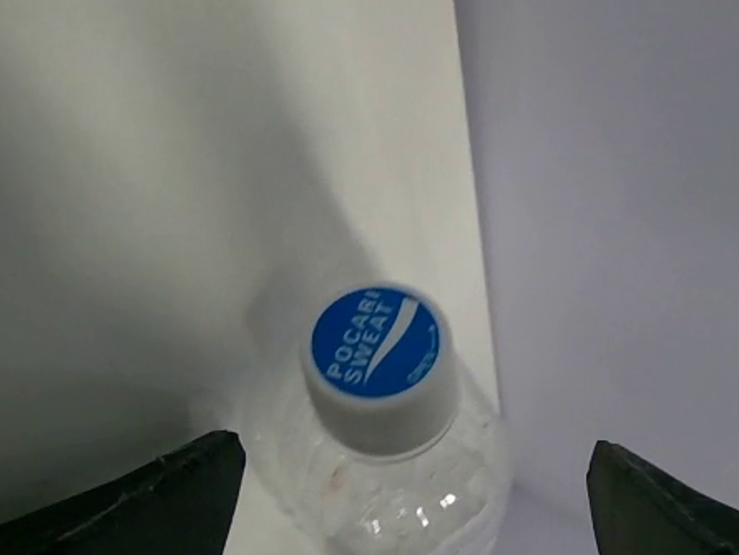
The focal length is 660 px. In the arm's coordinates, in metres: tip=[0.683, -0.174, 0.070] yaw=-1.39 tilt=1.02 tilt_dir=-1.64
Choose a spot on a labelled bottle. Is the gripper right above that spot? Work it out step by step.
Labelled bottle: pixel (374, 441)
Going straight down, the gripper lands at: (290, 372)
Gap right in the picture ≈ -0.009 m, ignoring height (the point only appears right of the landing spot because of the viewpoint)
Gap up in the picture ≈ 0.021 m, ignoring height (the point only appears below the landing spot because of the viewpoint)
Picture right, in the arm's axes = (cos(yaw), sin(yaw)) = (cos(-1.39), sin(-1.39)) = (0.180, -0.984)
Picture up, in the arm's axes = (-sin(yaw), cos(yaw)) = (0.984, 0.180)
Move = gap right × picture right + gap up × picture up = -0.009 × (0.180, -0.984) + 0.021 × (0.984, 0.180) = (0.019, 0.013) m
Target = tip + move = (0.683, -0.174) + (0.019, 0.013) = (0.702, -0.161) m
Length of the move = √(0.019² + 0.013²) = 0.023 m
Lined up (within 0.02 m)? 0.023 ≥ 0.02, so no
